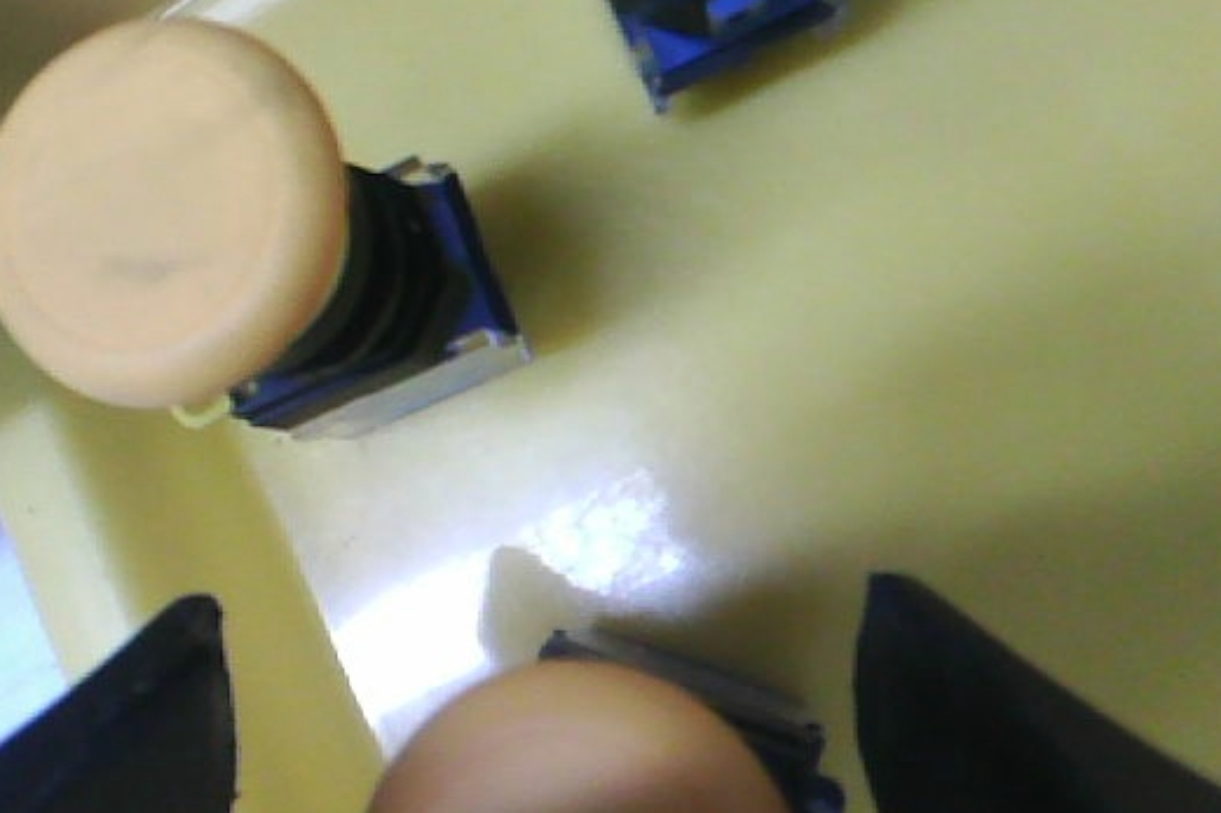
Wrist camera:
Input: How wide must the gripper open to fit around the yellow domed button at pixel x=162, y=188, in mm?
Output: That'd be about 38 millimeters.
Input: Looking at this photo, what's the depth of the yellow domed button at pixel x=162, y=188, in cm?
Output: 11.0 centimeters from the camera.
